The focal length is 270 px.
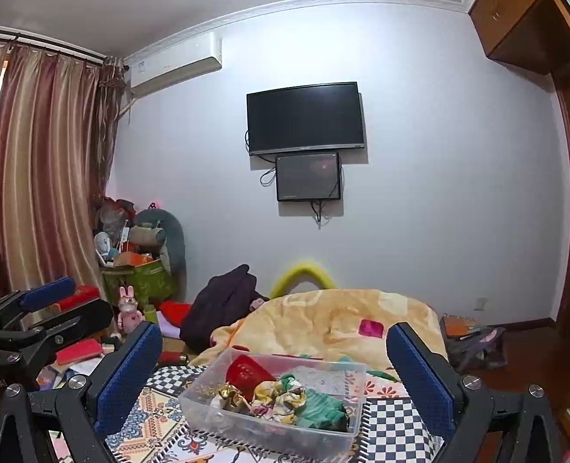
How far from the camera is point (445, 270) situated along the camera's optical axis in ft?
5.14

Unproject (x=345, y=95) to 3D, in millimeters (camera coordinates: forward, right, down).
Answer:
(1511, 387, -858)

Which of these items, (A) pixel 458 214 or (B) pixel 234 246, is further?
(B) pixel 234 246

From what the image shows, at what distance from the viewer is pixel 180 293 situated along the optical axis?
6.616 ft

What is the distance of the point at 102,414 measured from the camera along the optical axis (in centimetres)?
5.5

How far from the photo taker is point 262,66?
1.67 meters

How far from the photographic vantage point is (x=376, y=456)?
26.0 cm

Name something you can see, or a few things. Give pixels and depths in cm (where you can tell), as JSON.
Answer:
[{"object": "beige blanket", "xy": [324, 315], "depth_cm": 92.5}, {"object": "clear plastic bin", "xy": [211, 415]}, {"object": "green scrunchie", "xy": [322, 408], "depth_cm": 31.5}, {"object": "red pouch", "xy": [247, 370], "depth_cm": 37.3}]

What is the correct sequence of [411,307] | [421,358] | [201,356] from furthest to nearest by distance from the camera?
[411,307] → [201,356] → [421,358]

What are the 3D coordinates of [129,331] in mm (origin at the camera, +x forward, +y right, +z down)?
(1082, -754, 473)

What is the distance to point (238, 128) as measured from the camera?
1774 millimetres

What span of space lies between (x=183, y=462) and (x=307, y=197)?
1518 millimetres

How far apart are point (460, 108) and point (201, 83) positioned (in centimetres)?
188.1

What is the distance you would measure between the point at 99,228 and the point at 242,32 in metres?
1.96

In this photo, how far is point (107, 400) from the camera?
0.06 meters

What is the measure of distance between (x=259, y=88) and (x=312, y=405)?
1.88 m

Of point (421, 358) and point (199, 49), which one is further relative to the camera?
point (199, 49)

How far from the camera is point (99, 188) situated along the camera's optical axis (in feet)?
6.18
